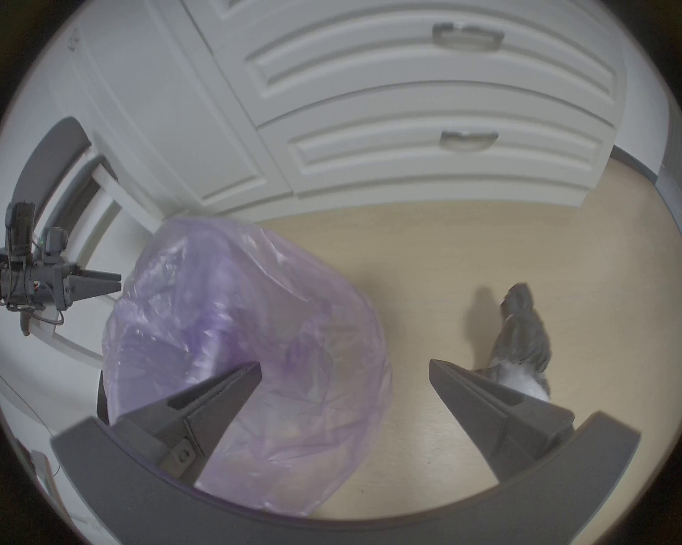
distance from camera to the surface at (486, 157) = 264 mm.
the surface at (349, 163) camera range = 350 mm.
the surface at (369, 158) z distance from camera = 333 mm.
